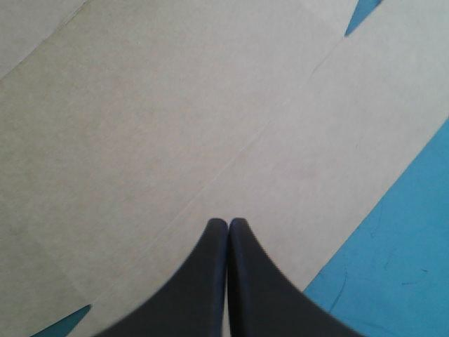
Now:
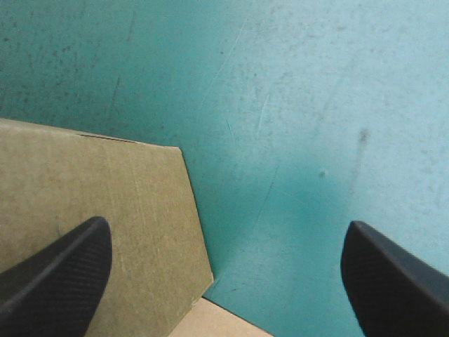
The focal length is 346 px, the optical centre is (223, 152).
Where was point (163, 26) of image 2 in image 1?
out of view
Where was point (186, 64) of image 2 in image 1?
out of view
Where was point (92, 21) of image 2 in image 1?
out of view
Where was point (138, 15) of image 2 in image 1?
out of view
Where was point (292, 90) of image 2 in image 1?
out of view
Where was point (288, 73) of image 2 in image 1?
out of view
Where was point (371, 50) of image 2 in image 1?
out of view
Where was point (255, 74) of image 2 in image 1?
out of view
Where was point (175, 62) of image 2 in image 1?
out of view
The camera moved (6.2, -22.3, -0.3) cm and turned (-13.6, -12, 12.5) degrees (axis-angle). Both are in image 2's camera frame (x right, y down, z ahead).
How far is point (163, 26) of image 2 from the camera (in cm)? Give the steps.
In image 1: out of view, so can't triangulate
Depth by eye ≈ 27.5 cm
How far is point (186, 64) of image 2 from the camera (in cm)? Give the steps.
In image 1: out of view, so can't triangulate
Depth by eye ≈ 27.1 cm
